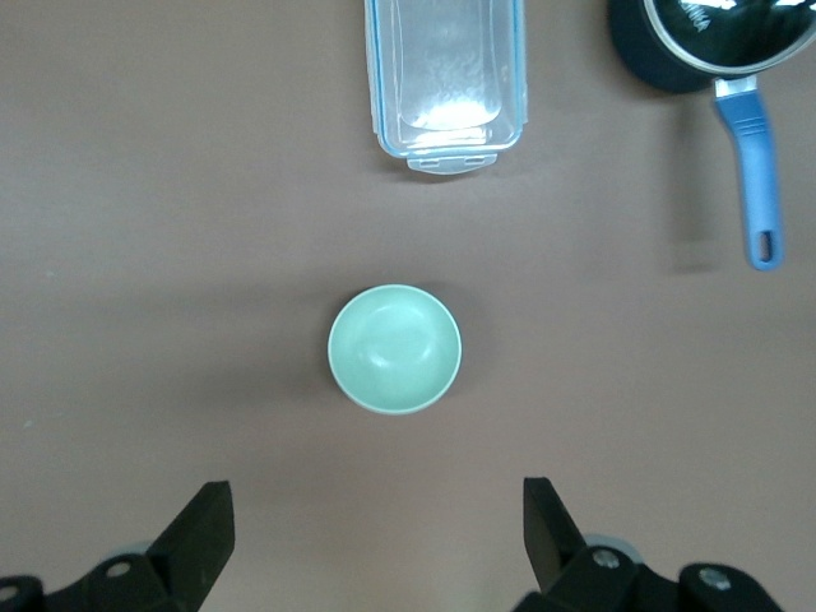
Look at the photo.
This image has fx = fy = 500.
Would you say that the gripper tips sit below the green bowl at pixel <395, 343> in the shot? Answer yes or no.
yes

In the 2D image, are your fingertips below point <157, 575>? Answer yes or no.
no

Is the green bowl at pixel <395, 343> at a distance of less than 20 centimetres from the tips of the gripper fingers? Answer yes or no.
no

